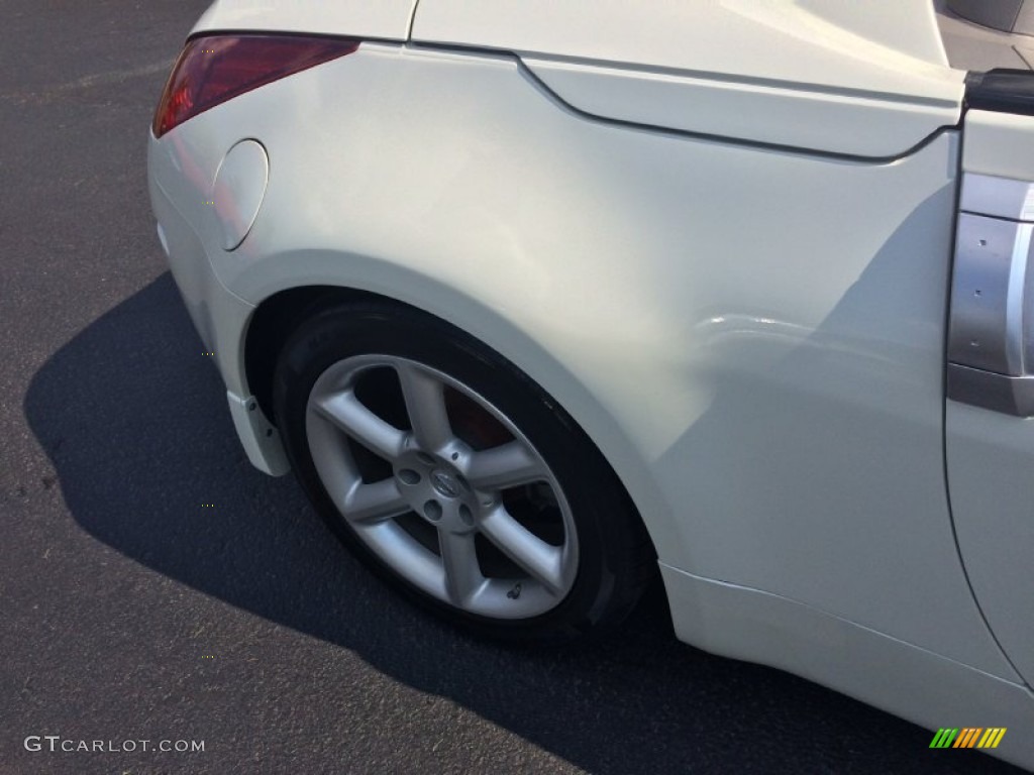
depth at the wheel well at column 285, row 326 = 249 cm
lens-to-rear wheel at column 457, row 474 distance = 244 cm
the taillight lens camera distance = 249 cm
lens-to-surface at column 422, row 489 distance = 252 cm
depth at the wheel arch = 217 cm
